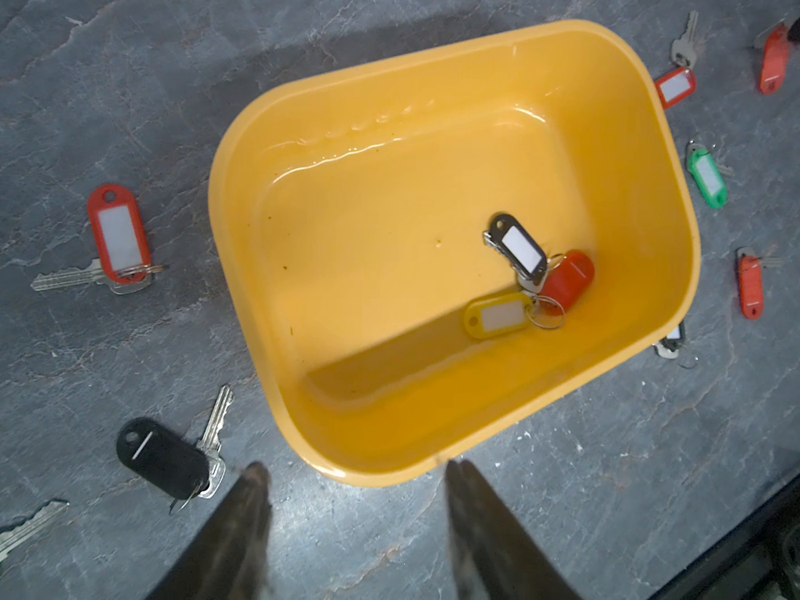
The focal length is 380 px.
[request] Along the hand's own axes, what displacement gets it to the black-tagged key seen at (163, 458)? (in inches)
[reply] 3.8 to the left, 3.2 down, 2.7 forward
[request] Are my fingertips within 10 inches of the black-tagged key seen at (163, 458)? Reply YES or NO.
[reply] YES
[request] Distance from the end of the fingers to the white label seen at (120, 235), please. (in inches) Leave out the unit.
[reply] 6.6
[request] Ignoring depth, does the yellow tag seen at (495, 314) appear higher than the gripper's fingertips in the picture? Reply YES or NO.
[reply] YES
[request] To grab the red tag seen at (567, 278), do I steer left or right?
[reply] right
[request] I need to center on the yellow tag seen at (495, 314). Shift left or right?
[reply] right
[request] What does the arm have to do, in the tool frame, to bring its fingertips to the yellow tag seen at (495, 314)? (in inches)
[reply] 3.4 to the right, 2.0 down, 5.5 forward
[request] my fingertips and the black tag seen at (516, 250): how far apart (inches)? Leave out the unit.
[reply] 7.6
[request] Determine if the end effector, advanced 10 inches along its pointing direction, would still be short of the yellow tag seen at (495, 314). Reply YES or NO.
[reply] NO
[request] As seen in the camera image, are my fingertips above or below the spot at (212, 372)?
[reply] below
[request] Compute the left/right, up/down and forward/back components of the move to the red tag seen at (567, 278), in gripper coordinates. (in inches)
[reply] 5.5 to the right, 1.5 down, 6.4 forward
